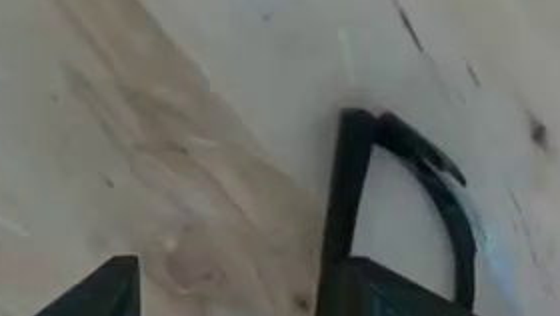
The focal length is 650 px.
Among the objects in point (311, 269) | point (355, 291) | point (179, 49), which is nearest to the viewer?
point (355, 291)

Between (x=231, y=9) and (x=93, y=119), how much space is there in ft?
0.114

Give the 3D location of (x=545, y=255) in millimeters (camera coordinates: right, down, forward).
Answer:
(62, 23, 163)

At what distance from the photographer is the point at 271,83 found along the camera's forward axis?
13.2 centimetres

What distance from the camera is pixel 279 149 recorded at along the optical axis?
138mm

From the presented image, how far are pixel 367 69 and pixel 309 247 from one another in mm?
41

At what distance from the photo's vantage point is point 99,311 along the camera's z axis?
0.255 ft

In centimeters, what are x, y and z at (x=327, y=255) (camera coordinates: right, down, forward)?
(1.0, 2.2, 14.7)

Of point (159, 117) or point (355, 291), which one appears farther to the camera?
point (159, 117)

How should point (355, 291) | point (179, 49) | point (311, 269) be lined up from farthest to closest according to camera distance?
point (311, 269) → point (179, 49) → point (355, 291)

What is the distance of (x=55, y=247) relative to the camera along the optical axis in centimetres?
13.2

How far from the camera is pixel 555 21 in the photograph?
14.4 centimetres

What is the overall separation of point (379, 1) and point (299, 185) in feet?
0.134

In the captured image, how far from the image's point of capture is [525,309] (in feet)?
0.550

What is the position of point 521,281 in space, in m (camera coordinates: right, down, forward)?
(0.057, 0.030, 0.164)

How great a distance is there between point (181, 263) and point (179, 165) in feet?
0.075

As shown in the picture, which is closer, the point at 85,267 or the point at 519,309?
the point at 85,267

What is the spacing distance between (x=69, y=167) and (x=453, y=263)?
0.298ft

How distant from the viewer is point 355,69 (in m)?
0.136

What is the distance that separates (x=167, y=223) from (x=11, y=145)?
0.036 meters

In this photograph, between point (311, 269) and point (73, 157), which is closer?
point (73, 157)

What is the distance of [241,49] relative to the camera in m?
0.129

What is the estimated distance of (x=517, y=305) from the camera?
0.166 metres
